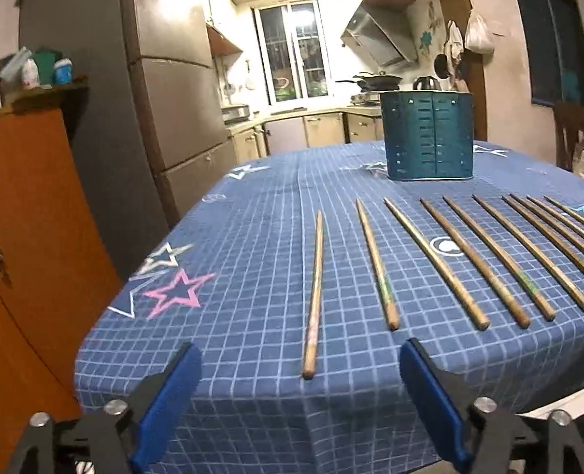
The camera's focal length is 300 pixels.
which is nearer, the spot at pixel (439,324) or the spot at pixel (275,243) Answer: the spot at pixel (439,324)
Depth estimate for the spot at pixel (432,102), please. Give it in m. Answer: roughly 0.367 m
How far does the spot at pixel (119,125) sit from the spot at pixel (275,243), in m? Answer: roughly 0.722 m
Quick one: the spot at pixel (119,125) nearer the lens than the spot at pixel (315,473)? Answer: no
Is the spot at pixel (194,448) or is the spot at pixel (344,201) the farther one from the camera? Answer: the spot at pixel (344,201)
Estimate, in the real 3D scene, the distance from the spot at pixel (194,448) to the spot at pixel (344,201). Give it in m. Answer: roughly 0.324 m
